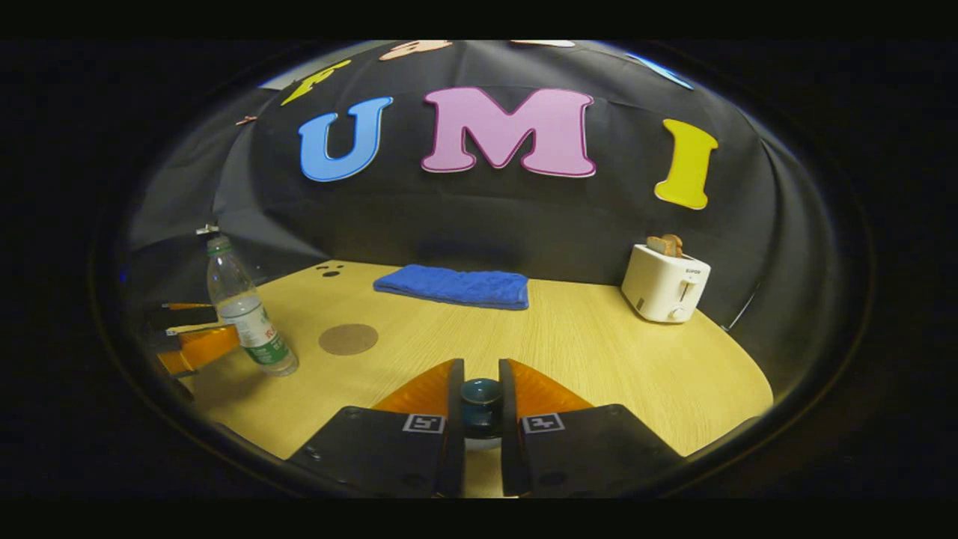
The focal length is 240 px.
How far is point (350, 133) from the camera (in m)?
0.438
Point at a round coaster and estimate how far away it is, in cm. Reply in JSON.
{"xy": [347, 339], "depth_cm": 32.8}
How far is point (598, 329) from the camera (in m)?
0.396
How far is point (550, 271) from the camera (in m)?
0.604
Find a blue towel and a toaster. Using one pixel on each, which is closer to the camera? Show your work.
Blue towel: pixel (480, 289), depth ≈ 51.3 cm
Toaster: pixel (663, 283), depth ≈ 37.3 cm
Depths: 37.3 < 51.3
Closer to the camera: toaster
